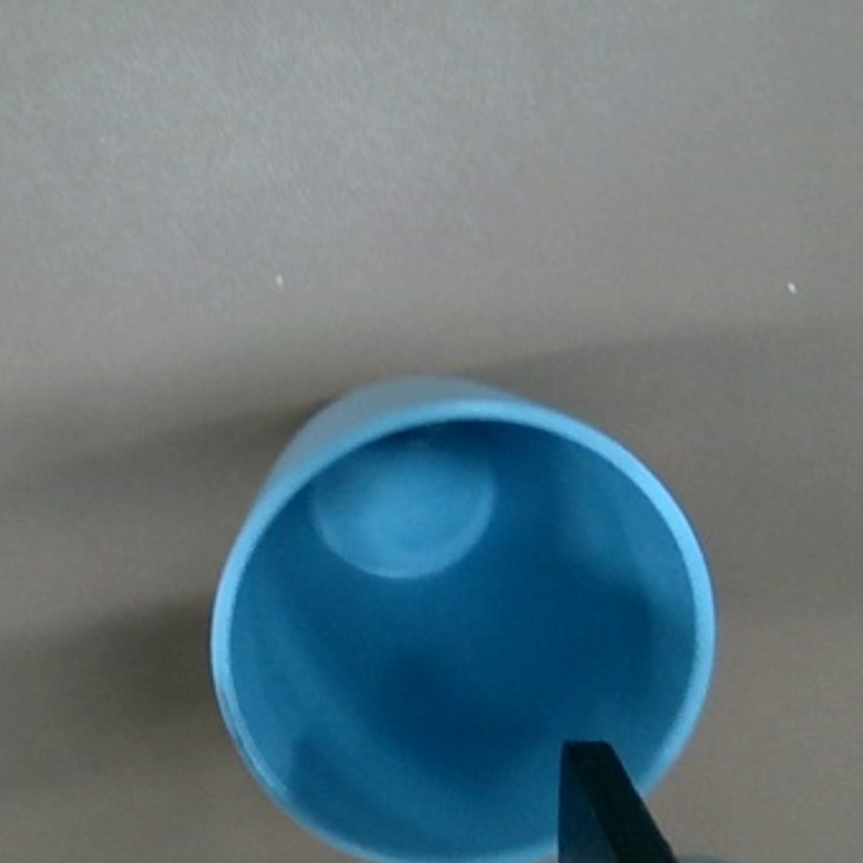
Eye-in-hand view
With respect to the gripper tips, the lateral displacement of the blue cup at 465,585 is 4.3 cm right.
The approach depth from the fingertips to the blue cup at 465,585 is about 8.1 cm.
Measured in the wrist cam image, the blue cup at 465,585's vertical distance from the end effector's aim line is 0.7 cm up.
